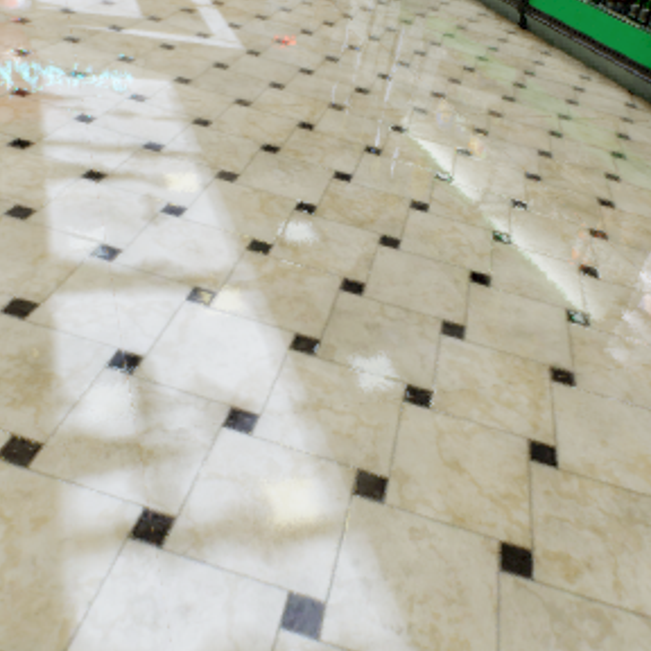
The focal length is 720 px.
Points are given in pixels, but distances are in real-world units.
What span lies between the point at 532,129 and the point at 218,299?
3.08 m

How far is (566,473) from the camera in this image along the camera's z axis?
2424 millimetres

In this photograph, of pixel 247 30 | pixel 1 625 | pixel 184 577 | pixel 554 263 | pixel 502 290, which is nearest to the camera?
pixel 1 625

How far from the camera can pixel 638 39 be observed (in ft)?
19.1

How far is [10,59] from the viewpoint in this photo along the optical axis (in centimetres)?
415

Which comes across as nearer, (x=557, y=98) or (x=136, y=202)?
(x=136, y=202)

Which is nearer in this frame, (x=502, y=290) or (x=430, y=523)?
(x=430, y=523)

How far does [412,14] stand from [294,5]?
1324mm

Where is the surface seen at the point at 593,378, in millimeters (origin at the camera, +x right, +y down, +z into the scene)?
(1029, 180, 2828)

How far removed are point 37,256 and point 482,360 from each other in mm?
1731

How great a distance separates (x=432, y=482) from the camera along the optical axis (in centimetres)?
229

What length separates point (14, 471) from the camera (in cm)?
206

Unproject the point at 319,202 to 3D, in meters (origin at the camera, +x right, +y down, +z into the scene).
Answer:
(-0.03, -0.62, 3.50)

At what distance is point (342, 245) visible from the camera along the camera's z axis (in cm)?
324

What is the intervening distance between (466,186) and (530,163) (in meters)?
0.69

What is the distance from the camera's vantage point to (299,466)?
2.25 m

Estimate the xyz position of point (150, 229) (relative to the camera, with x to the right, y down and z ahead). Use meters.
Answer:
(-0.74, -0.42, 3.05)

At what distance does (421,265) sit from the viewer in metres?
3.23

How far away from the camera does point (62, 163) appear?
333 centimetres

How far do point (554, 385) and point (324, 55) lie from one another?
3569mm

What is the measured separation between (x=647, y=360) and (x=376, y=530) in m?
1.51

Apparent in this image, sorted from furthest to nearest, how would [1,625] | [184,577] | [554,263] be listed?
[554,263] → [184,577] → [1,625]
